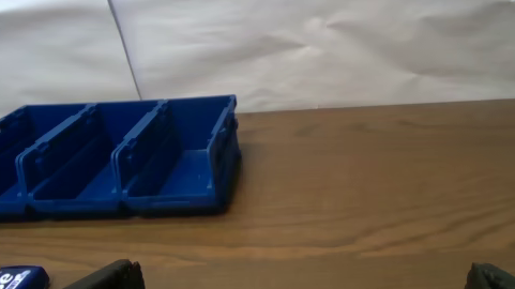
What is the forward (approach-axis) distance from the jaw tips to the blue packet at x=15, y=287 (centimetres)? 12.1 cm
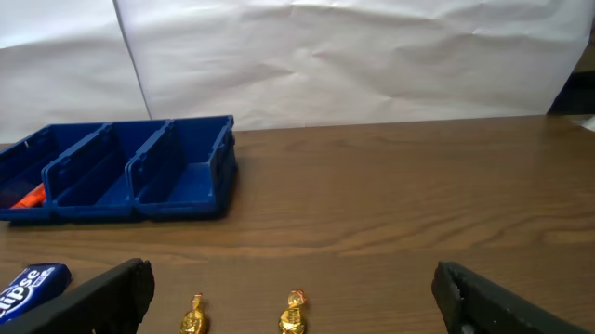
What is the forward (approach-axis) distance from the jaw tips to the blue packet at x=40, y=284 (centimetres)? 11.9 cm
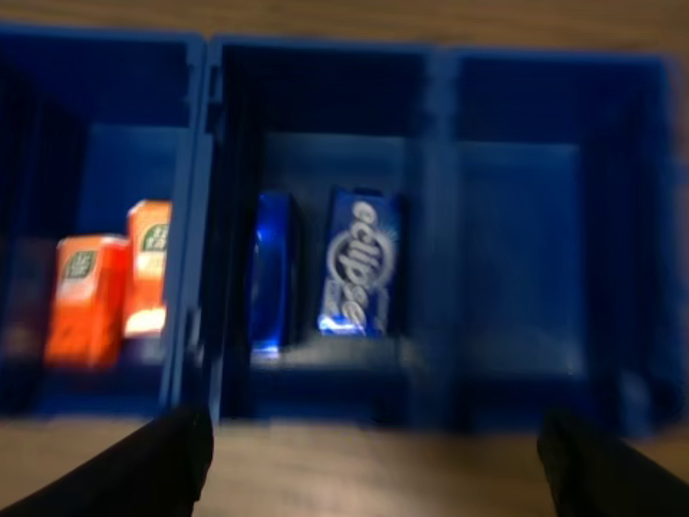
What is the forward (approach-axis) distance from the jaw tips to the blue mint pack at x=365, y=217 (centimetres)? 15.0 cm
